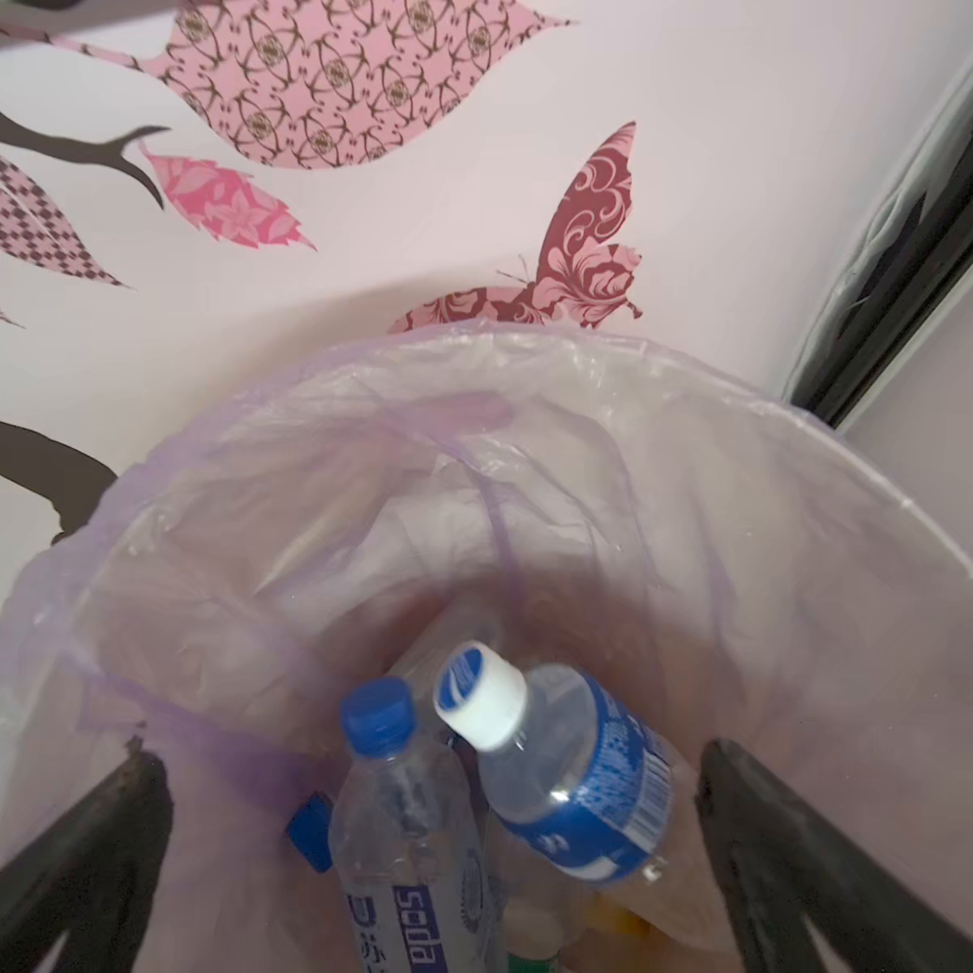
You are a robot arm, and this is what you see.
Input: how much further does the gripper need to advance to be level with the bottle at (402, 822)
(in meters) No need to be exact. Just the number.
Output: 0.08
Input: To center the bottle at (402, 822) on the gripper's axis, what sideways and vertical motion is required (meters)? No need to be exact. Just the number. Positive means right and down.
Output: [-0.01, 0.15]
